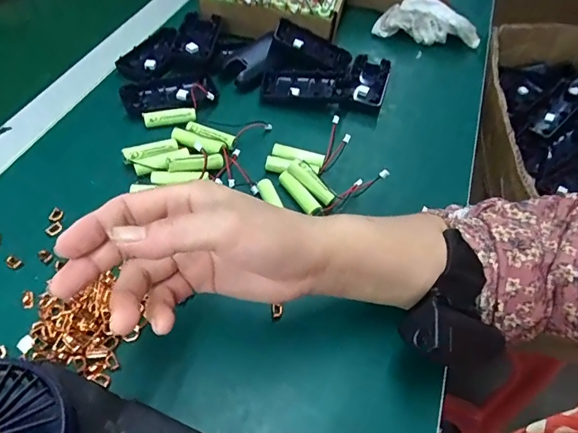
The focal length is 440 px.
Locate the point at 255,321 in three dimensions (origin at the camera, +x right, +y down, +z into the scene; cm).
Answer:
(-2.5, 7.8, 32.5)

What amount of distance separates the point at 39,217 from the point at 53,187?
0.119 ft

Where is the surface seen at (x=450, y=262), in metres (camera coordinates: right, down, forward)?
(0.105, 0.030, 0.285)

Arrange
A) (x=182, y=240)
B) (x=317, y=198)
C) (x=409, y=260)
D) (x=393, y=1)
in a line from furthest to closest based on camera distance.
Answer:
(x=393, y=1), (x=317, y=198), (x=409, y=260), (x=182, y=240)

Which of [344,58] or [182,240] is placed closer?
[182,240]

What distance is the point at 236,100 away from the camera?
1.585 ft

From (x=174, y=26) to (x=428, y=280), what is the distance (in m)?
0.447

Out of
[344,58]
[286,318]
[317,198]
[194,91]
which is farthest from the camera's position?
[344,58]

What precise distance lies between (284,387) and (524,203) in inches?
8.56

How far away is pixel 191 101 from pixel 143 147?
81 millimetres

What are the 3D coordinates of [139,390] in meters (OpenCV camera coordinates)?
(-0.098, 0.114, 0.288)

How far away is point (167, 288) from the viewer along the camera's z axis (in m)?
0.268

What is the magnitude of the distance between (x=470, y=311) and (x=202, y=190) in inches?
7.67

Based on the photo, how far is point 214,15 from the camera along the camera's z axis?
53.3 centimetres

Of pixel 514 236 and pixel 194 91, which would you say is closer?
pixel 514 236

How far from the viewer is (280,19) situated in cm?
52.1

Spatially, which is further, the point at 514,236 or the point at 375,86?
the point at 375,86

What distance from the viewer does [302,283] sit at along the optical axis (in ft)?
0.862

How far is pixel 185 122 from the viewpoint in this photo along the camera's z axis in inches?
17.24

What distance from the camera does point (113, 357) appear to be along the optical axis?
296 mm

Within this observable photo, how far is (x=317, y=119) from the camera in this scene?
0.472 meters

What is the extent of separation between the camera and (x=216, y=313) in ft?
1.067

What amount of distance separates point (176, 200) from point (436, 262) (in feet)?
0.535
